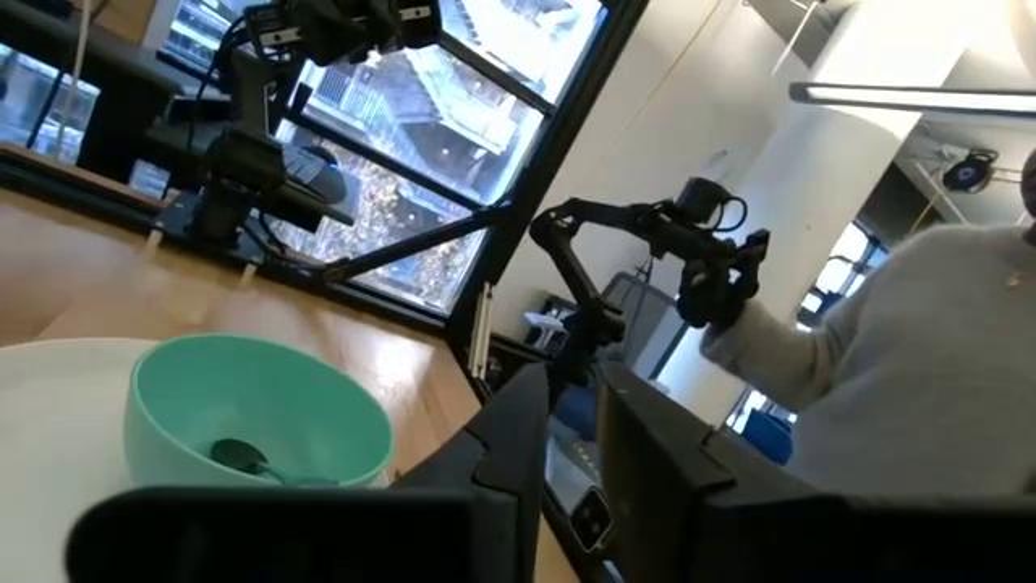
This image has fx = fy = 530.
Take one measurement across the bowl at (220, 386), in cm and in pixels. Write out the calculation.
True span ~ 14.5 cm
Edge pixels: (125, 411), (384, 411)
Apparent span = 384 - 125 = 259 px
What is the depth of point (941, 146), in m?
3.775
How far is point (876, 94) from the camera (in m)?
2.421
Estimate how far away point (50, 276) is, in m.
0.451
